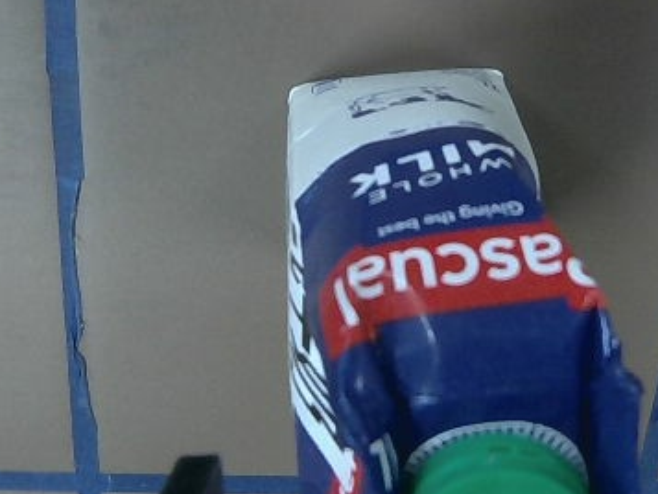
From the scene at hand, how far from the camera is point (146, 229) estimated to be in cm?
31.7

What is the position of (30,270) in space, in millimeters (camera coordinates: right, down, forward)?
(-109, 8, 325)

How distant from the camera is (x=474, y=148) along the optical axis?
17.1 centimetres

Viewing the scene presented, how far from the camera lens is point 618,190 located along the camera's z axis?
308 millimetres

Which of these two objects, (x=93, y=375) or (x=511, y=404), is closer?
(x=511, y=404)

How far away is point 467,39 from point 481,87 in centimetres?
2.2

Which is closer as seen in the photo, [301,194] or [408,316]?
[408,316]

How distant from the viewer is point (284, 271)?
0.325 meters

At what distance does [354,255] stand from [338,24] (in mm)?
151

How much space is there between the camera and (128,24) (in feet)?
0.928

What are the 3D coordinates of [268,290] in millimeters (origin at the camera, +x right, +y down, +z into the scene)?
(-23, 16, 328)

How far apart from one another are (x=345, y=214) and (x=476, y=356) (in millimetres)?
42

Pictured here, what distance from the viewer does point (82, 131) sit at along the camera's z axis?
0.985ft

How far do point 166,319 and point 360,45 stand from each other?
0.424 feet

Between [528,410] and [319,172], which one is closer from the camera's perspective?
[528,410]

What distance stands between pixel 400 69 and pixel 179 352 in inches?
5.54

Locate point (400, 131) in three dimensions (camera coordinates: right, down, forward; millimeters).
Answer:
(16, -26, 191)

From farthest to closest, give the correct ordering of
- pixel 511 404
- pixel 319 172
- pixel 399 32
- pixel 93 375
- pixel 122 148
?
1. pixel 93 375
2. pixel 122 148
3. pixel 399 32
4. pixel 319 172
5. pixel 511 404

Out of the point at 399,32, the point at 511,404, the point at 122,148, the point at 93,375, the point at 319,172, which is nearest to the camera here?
the point at 511,404

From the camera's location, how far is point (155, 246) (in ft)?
1.050

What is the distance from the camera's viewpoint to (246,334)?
1.106 feet

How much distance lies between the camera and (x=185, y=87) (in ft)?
0.960

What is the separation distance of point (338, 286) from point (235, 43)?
161mm
